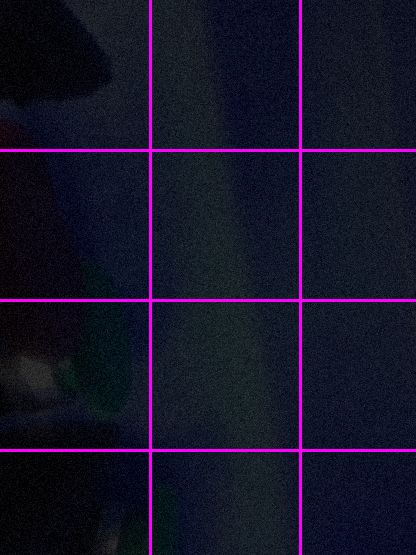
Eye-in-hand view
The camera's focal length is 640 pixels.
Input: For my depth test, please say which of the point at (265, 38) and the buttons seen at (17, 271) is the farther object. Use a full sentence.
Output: Of the point at (265, 38) and the buttons seen at (17, 271), the one farther from the camera is the point at (265, 38).
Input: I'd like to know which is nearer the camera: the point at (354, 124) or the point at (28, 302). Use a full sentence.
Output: In the comparison between the point at (354, 124) and the point at (28, 302), the closer to the camera is the point at (28, 302).
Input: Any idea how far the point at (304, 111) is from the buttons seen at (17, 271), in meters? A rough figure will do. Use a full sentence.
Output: distance from the point at (304, 111) to the buttons seen at (17, 271) is roughly 0.09 metres
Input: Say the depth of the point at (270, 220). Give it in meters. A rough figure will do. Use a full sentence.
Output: Relative to the camera, the point at (270, 220) sits at a depth of 0.17 metres.
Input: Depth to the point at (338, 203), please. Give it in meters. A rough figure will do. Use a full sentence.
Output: The distance from the camera to the point at (338, 203) comes out to 0.17 metres.
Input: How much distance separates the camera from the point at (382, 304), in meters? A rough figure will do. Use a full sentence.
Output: The picture puts the point at (382, 304) at a depth of 0.18 metres.
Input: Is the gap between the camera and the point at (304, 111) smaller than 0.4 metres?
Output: yes
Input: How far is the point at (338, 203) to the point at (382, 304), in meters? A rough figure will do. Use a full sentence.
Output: A string stretched from the point at (338, 203) to the point at (382, 304) would measure 0.03 metres.
